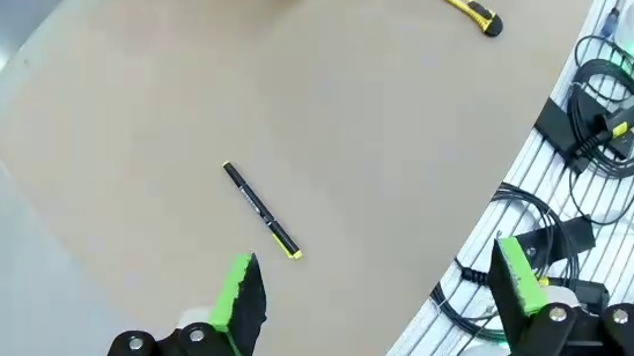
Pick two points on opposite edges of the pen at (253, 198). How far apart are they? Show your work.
True size ≈ 13.3 cm
Edge pixels: (227, 162), (298, 258)
Size in pixels = √((298 − 227)² + (258 − 162)²) = 119 px
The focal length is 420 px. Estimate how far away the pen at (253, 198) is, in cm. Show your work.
Depth = focal length × true size ÷ size in pixels = 420 × 13.3 ÷ 119 = 46.9 cm
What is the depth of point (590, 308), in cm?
54.2
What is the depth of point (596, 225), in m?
0.618
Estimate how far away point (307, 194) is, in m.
0.462
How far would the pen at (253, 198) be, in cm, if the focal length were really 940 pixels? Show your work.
Depth = focal length × true size ÷ size in pixels = 940 × 13.3 ÷ 119 = 105.1 cm
